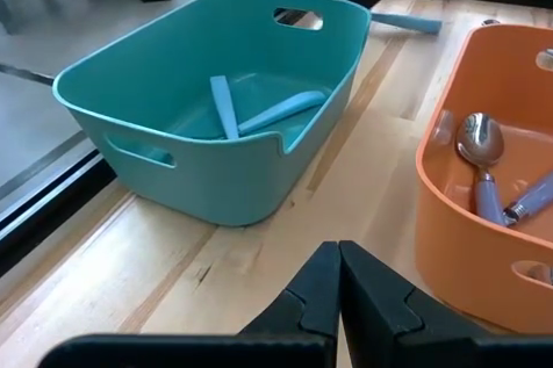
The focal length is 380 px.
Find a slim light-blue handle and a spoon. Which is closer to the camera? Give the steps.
Slim light-blue handle: pixel (313, 98), depth: about 32.2 cm
Spoon: pixel (479, 134), depth: about 27.6 cm
Depths: 27.6 < 32.2
Answer: spoon
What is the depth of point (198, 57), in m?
0.319
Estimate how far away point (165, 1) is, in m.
2.925
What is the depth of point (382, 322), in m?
0.066
